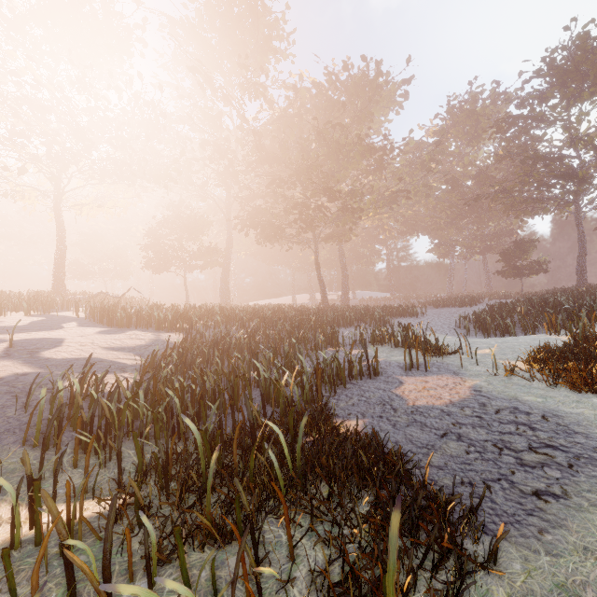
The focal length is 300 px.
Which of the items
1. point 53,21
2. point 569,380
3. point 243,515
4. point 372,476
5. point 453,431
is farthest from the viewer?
point 53,21

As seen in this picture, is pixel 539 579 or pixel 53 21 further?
pixel 53 21

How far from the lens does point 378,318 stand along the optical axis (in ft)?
77.0

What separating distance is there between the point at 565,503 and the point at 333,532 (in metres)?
2.59

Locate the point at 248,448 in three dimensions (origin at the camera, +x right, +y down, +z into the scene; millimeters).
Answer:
(-814, 2441, 4867)

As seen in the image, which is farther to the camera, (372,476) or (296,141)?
(296,141)

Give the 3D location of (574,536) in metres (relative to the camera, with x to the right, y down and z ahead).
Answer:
(2.65, 2.29, 2.87)

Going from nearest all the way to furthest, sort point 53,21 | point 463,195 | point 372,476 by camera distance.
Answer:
point 372,476, point 53,21, point 463,195

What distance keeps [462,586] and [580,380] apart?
6256 millimetres

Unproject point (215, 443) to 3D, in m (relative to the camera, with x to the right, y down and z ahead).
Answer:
(-1.23, 2.17, 4.46)

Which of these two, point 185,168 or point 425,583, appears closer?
point 425,583

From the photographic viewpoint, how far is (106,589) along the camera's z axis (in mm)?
1725

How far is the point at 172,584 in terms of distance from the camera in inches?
80.5

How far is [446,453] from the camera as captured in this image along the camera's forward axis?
4.55 m

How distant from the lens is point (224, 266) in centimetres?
4178

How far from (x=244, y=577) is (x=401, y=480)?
2.07m

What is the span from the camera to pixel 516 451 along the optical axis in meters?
4.39

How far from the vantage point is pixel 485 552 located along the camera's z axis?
9.23 feet

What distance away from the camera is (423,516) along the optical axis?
3.08 metres

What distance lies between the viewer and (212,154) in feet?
99.7

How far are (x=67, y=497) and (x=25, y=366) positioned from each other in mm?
7974

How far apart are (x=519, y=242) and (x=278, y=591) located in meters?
49.8

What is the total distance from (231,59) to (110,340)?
40.2 meters
